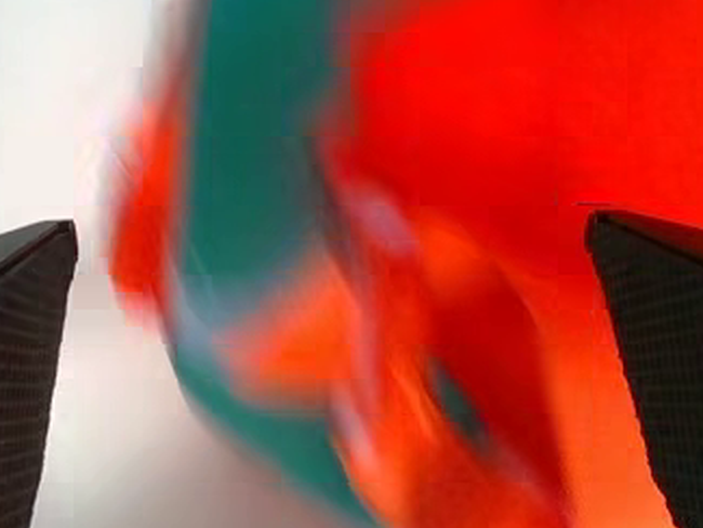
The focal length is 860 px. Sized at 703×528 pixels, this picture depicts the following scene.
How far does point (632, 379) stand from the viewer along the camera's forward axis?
10.2cm

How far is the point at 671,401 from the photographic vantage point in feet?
0.30

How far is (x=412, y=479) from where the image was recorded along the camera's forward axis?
0.12 m

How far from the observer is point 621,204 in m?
0.12

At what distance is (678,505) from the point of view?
3.59 inches

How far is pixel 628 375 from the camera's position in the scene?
0.338 feet
